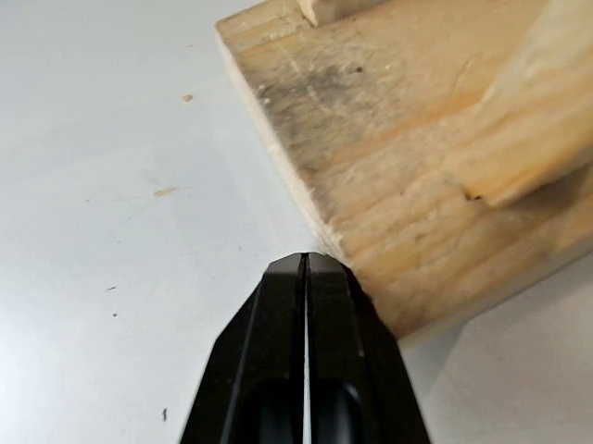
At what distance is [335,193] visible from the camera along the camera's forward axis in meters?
0.093

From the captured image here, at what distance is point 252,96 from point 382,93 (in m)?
0.053

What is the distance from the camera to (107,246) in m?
0.120

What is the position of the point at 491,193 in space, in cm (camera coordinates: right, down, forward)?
(5.6, -1.4, 8.4)

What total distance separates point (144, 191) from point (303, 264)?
9.3 centimetres

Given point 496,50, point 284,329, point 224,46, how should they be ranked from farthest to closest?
point 224,46, point 496,50, point 284,329

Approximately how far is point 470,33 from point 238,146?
11.1 centimetres

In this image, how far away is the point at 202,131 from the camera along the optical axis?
0.472 ft

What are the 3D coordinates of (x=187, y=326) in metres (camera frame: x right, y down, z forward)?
(-0.043, 0.031, 0.105)

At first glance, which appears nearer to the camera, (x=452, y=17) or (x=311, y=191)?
(x=311, y=191)

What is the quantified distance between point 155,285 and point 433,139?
0.117 meters

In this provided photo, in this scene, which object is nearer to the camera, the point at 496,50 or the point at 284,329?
the point at 284,329

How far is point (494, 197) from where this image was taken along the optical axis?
0.083m

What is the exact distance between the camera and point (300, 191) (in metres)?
0.101

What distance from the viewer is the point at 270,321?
0.207 feet

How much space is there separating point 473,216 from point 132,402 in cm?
12.5

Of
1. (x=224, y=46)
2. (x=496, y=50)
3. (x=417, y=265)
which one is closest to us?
(x=417, y=265)

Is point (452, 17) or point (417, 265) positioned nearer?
point (417, 265)

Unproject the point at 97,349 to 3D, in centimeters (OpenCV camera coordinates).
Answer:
(-7.5, 3.9, 10.3)

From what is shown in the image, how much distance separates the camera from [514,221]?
0.082 m

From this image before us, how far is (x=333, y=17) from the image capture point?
4.91 inches

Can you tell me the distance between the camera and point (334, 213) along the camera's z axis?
0.090m

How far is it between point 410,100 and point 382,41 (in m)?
0.035
